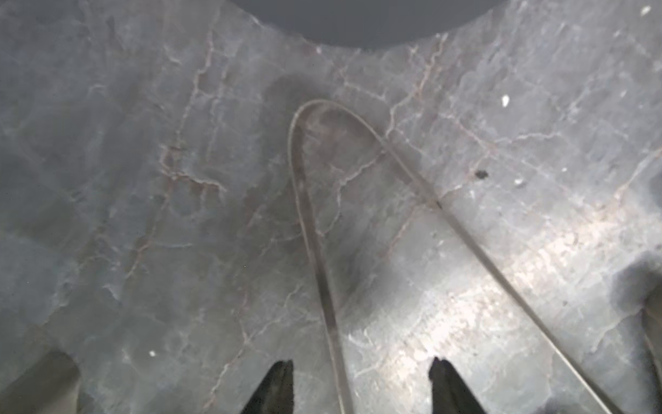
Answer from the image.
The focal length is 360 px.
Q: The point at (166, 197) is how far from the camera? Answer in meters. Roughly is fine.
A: 0.12m
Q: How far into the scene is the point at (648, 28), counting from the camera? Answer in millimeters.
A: 95mm
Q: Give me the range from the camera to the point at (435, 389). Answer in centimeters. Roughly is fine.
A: 9cm
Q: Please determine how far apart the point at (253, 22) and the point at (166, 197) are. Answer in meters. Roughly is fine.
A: 0.06m
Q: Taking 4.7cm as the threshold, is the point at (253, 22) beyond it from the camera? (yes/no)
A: yes
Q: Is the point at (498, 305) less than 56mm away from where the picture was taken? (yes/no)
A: no
